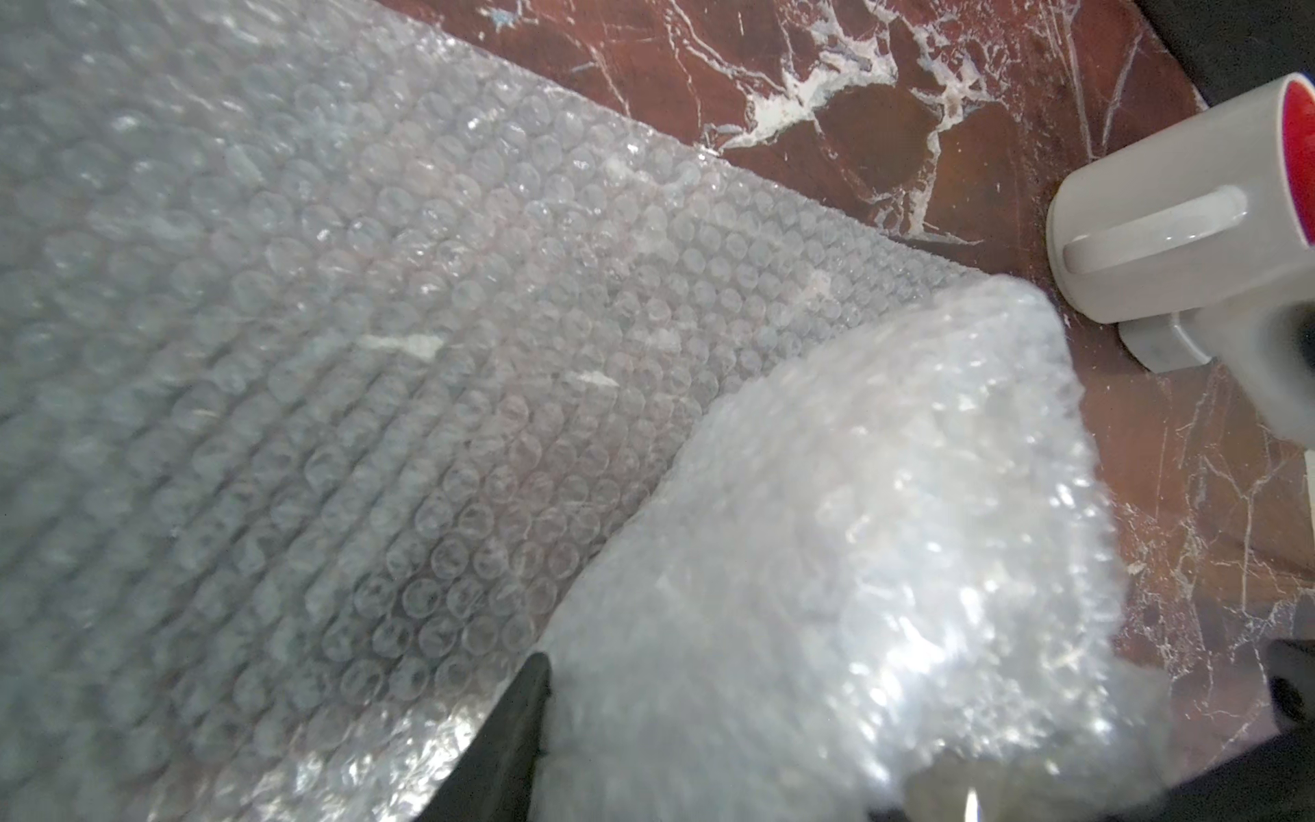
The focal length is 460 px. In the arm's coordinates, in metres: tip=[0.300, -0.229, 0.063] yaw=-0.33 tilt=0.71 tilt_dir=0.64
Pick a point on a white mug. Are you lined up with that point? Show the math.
White mug: pixel (1180, 224)
Where the gripper would land if it went straight down: (586, 604)
Error right in the image: about 0.228 m
Error up in the image: about 0.129 m
Image right, in the arm's axes = (cos(yaw), sin(yaw)) = (cos(-0.33), sin(-0.33)) = (0.946, -0.324)
Image up, in the arm's axes = (-sin(yaw), cos(yaw)) = (0.324, 0.946)
Move = error right * image right + error up * image up = 0.228 * (0.946, -0.324) + 0.129 * (0.324, 0.946) = (0.257, 0.048) m
Goal = tip + move = (0.300, -0.229) + (0.257, 0.048) = (0.557, -0.181) m
Length of the move = sqrt(0.257^2 + 0.048^2) = 0.261 m
Lined up (within 0.02 m)? 0.261 >= 0.02, so no
